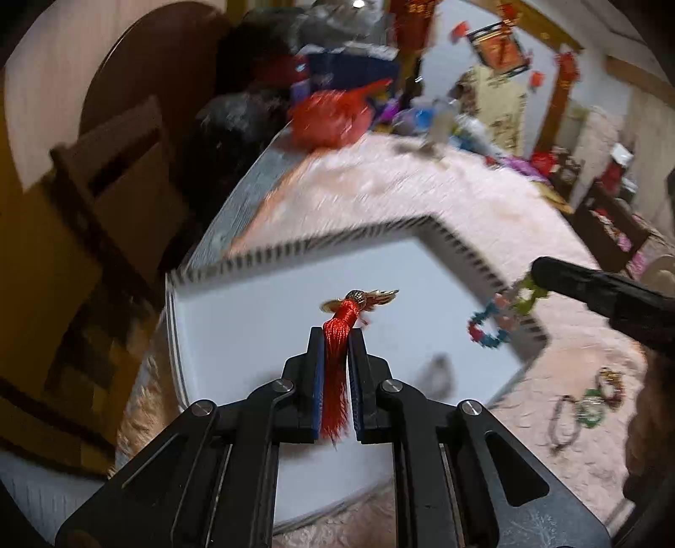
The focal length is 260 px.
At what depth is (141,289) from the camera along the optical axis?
51.2 cm

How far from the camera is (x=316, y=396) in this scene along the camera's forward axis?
0.075 metres

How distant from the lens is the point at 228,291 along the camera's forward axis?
24.4 centimetres

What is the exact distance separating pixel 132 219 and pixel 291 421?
0.638m

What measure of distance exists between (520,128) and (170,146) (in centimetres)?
336.2

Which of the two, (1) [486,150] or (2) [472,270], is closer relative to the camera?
(2) [472,270]

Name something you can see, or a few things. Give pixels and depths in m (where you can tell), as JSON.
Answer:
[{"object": "red tassel ornament", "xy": [336, 362], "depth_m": 0.110}, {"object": "bracelet", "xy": [498, 321]}, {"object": "white tray", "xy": [236, 337], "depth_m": 0.211}]

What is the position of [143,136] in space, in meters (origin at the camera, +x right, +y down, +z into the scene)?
(-0.508, -0.373, 0.478)

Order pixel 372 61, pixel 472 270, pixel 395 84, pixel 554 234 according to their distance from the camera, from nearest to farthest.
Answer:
pixel 472 270 < pixel 554 234 < pixel 372 61 < pixel 395 84

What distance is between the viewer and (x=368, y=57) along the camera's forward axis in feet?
1.835

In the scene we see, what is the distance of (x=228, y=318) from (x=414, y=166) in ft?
1.674

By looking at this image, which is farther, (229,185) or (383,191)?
(229,185)

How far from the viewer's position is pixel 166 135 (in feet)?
1.861

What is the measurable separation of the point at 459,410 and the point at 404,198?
405mm

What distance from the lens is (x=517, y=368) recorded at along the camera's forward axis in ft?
0.698

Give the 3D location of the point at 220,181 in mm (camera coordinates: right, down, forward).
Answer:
(-333, -276, 675)

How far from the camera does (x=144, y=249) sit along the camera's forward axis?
1.668 feet

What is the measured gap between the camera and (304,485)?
0.137 meters
